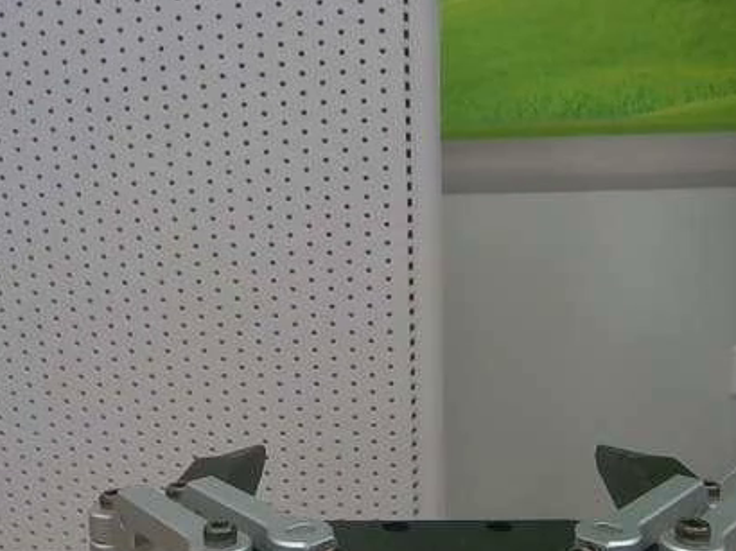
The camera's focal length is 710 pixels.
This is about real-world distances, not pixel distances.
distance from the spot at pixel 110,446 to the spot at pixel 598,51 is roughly 0.877 m
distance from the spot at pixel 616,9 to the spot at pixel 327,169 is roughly 0.678 m
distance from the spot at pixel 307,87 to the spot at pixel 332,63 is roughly 0.029 m
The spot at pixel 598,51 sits 1.073 m from the camera.
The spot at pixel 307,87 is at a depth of 0.609 m.
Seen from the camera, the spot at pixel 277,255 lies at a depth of 0.637 m.
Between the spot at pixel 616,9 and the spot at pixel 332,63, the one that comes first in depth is the spot at pixel 332,63.
